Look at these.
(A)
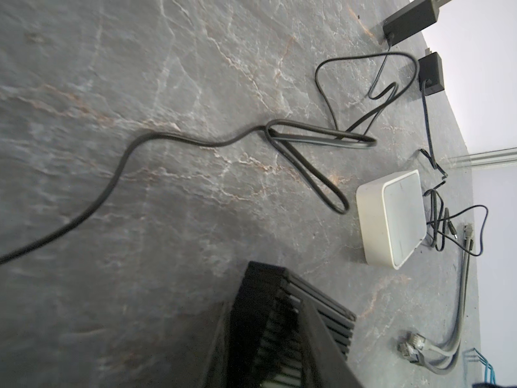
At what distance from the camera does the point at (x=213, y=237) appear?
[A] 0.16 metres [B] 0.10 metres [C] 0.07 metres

B

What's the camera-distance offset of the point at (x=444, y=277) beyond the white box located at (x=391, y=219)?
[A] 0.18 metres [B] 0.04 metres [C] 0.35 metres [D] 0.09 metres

A

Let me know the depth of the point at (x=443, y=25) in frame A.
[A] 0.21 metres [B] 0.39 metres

B

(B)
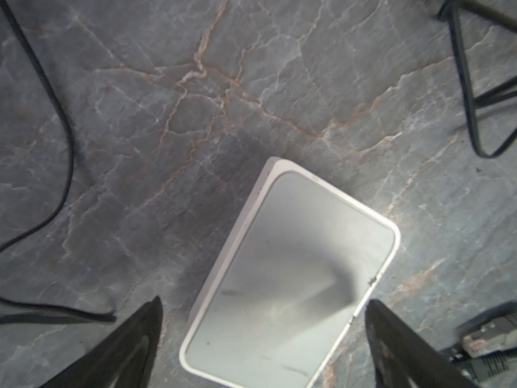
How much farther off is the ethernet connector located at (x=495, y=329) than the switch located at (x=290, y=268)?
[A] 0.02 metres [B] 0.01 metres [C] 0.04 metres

C

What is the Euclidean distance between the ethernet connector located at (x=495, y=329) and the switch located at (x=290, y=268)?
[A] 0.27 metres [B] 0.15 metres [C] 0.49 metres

B

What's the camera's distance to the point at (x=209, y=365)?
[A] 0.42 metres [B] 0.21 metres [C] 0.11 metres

C

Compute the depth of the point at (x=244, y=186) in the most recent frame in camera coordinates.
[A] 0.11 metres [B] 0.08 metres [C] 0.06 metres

A

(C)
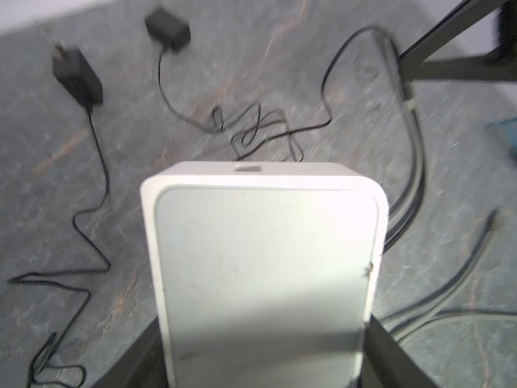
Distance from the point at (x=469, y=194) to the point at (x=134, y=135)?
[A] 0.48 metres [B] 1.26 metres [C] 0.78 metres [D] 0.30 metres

A

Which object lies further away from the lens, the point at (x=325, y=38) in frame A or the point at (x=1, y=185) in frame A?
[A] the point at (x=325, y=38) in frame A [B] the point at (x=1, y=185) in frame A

A

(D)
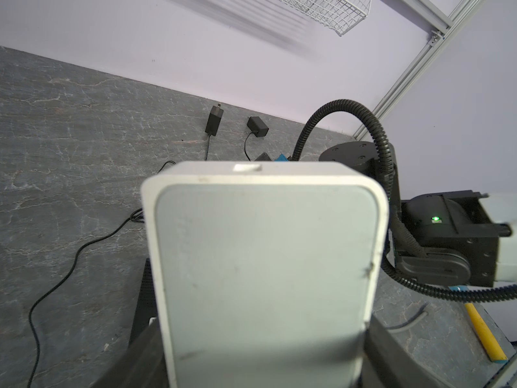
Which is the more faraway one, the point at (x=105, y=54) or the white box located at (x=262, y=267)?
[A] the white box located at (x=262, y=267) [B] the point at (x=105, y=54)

B

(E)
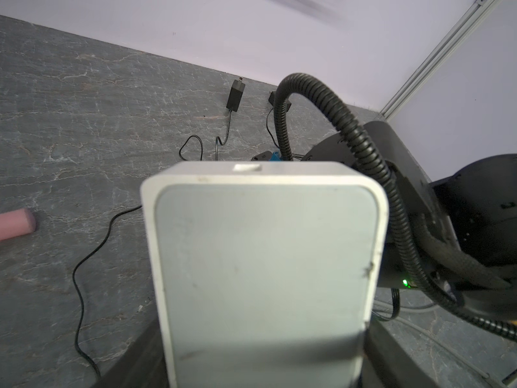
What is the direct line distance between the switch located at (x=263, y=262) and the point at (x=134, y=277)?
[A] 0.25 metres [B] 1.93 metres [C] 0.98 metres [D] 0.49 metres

A

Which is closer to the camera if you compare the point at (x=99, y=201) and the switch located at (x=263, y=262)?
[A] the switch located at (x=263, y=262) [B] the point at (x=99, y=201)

A

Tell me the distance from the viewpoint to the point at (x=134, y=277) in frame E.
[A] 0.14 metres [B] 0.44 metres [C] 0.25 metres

C

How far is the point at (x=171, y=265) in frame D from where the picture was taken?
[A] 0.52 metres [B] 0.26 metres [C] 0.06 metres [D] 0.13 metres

C

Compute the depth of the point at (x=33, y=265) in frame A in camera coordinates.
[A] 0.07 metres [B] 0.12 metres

A

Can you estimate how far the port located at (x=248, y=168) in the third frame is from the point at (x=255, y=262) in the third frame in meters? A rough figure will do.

0.03 metres

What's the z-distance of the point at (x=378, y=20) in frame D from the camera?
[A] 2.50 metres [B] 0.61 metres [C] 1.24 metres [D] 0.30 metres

B

